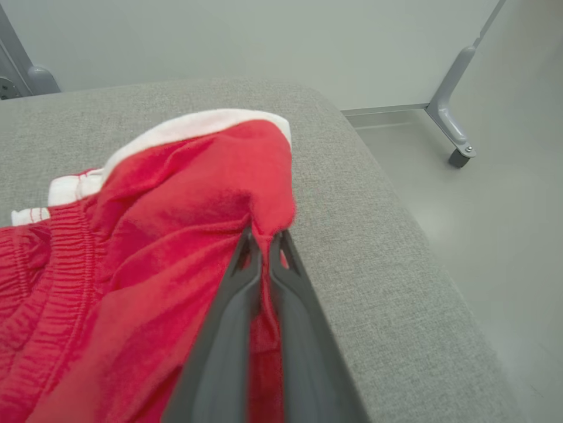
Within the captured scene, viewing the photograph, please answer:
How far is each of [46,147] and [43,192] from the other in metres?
0.051

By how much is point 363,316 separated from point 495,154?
0.915 meters

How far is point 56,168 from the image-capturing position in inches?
7.73

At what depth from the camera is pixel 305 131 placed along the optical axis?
10.99 inches

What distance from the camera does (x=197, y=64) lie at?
56.9 cm

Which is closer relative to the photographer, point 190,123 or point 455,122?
point 190,123

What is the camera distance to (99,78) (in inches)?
20.70

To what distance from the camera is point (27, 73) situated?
472 millimetres

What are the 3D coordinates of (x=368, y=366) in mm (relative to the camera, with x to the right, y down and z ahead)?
(47, 85, 163)

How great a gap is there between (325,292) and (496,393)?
0.366ft

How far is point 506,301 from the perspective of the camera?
60.3 centimetres

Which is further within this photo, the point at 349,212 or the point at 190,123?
the point at 349,212

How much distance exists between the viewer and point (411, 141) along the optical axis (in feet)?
2.836

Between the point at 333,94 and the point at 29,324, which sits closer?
the point at 29,324

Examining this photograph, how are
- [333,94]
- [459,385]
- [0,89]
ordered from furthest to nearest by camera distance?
[333,94] > [0,89] > [459,385]

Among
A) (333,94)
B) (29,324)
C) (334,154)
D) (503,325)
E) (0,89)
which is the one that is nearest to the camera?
(29,324)

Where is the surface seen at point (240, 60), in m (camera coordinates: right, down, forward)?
(-0.086, -0.312, 0.589)

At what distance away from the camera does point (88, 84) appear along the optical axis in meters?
0.527

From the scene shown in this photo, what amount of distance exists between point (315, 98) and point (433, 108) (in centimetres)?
66.8

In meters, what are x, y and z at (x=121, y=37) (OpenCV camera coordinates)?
(-0.287, -0.313, 0.484)

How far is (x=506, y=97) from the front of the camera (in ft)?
3.408

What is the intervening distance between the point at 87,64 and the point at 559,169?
121.3cm

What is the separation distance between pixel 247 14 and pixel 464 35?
1.723 feet
